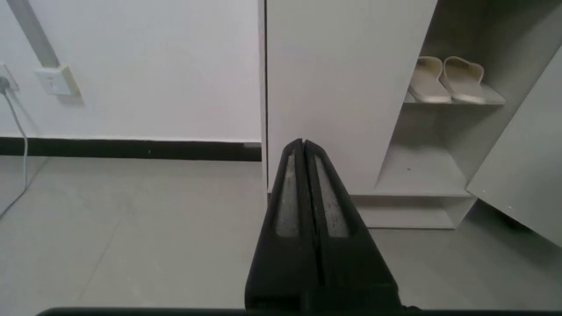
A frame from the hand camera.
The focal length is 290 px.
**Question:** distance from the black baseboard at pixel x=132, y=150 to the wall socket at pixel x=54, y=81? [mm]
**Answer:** Approximately 267 millimetres.

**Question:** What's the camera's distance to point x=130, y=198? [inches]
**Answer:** Somewhere near 31.9 inches.

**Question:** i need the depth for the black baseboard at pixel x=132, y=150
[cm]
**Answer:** I'd estimate 90.2 centimetres.

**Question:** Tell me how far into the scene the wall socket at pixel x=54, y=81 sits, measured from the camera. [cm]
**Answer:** Around 74.0 centimetres.

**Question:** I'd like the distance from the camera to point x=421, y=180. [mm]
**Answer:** I'd say 699 millimetres.

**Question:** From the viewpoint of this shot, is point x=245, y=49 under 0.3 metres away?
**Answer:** No

